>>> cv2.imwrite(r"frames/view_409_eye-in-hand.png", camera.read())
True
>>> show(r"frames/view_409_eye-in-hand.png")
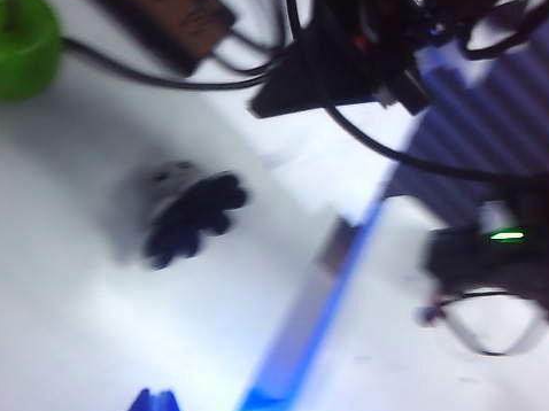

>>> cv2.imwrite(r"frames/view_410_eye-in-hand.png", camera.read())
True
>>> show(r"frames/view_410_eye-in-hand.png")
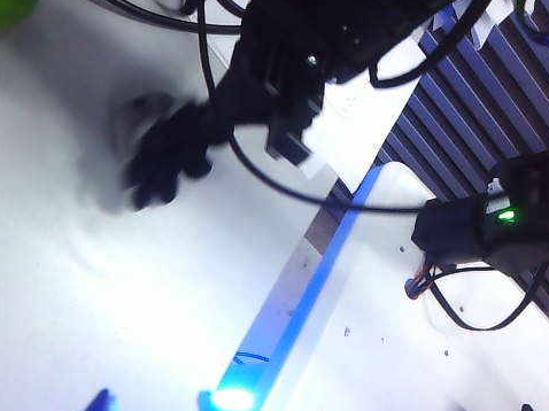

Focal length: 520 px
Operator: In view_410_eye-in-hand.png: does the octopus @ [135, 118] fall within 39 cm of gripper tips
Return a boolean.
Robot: True
